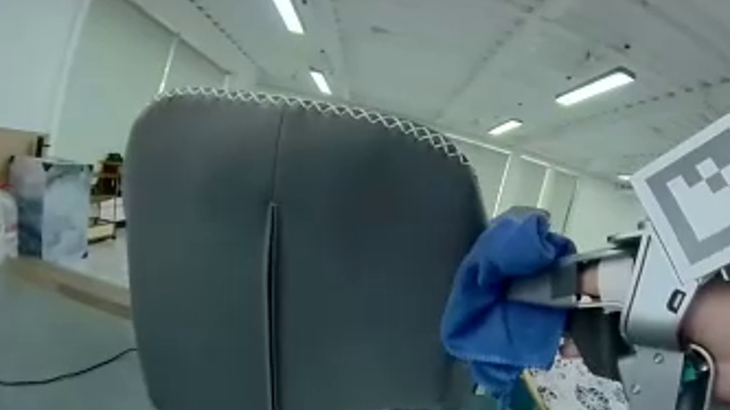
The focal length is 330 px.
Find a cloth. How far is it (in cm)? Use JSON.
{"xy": [505, 308], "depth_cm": 25.5}
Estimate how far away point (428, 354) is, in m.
0.284
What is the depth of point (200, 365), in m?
0.314
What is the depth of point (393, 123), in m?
0.220
